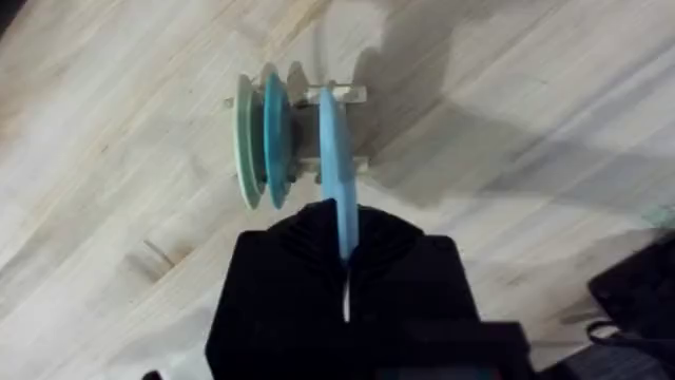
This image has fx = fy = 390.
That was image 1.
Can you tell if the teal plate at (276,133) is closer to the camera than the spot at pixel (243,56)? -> yes
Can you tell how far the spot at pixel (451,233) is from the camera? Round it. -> Relative to the camera, the spot at pixel (451,233) sits at a depth of 41 cm.
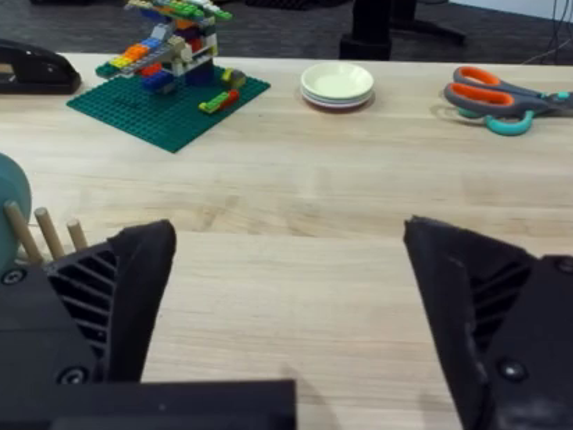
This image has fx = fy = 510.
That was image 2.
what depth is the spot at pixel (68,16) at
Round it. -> The camera sees the spot at pixel (68,16) at a depth of 301 cm.
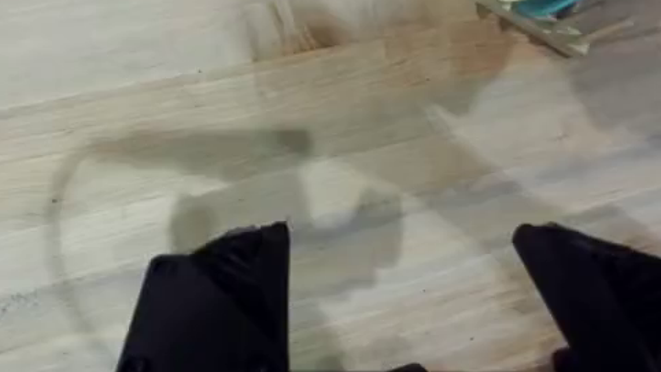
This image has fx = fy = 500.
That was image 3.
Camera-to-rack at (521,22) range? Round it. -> The rack at (521,22) is at a depth of 46 cm.
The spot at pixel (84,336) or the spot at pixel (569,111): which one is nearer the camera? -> Checking the spot at pixel (84,336) against the spot at pixel (569,111), the one with less depth is the spot at pixel (84,336).
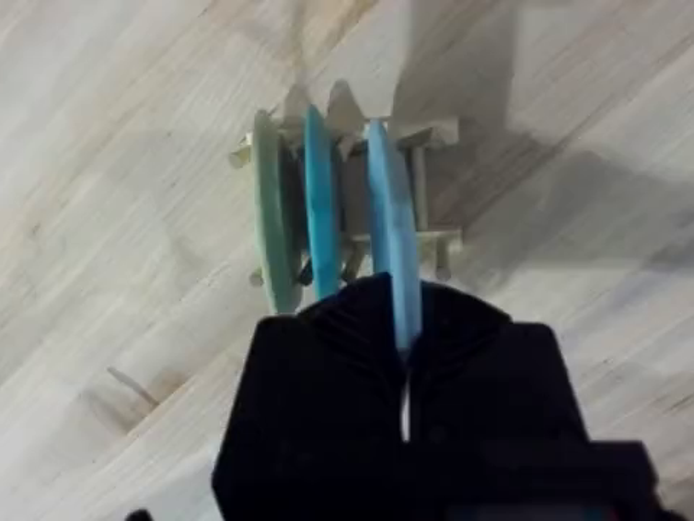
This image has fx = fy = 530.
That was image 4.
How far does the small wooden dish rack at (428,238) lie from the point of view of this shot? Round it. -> Relative to the camera, the small wooden dish rack at (428,238) sits at a depth of 33 cm.
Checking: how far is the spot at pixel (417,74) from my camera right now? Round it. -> From the look of it, the spot at pixel (417,74) is 31 cm from the camera.
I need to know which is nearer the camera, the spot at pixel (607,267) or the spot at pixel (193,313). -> Comparing how far the spot at pixel (607,267) and the spot at pixel (193,313) are from the camera, the nearer is the spot at pixel (607,267).
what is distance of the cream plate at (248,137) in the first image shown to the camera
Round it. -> The camera sees the cream plate at (248,137) in the first image shown at a depth of 29 cm.
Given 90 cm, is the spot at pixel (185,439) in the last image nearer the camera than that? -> yes
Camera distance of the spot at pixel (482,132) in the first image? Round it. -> The spot at pixel (482,132) in the first image sits 37 cm from the camera.
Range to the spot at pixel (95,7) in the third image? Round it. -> Along the camera's viewing axis, the spot at pixel (95,7) in the third image is 38 cm out.
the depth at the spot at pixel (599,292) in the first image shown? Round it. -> Looking through the camera, the spot at pixel (599,292) in the first image shown is about 40 cm away.
